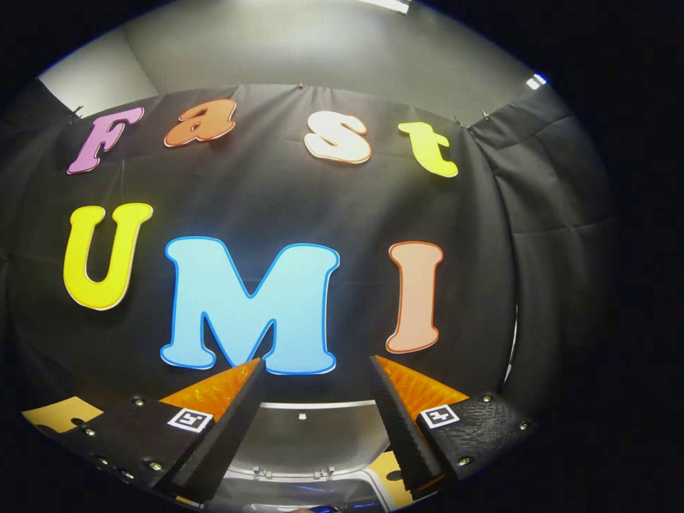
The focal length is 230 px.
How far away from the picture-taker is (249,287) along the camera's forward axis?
38.1 cm

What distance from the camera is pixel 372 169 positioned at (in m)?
0.54

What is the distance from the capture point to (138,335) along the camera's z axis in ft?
0.96

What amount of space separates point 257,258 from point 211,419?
37.0 cm

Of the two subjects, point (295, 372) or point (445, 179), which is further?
point (445, 179)

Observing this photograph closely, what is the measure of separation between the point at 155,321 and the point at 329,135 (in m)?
0.66

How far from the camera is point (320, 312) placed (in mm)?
407

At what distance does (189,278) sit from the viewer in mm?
350

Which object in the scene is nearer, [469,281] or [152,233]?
[152,233]

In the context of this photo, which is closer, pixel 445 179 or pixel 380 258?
pixel 380 258

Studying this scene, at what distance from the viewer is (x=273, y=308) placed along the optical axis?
38.2 cm

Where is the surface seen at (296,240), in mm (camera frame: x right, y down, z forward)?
(-87, -36, 432)

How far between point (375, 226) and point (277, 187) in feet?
0.76

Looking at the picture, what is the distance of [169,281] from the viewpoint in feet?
1.12

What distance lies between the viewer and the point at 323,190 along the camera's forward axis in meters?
0.48

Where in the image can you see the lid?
(303,436)

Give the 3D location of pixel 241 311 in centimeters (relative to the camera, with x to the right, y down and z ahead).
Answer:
(-17.8, 11.2, 36.3)

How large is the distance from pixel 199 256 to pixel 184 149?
337 mm
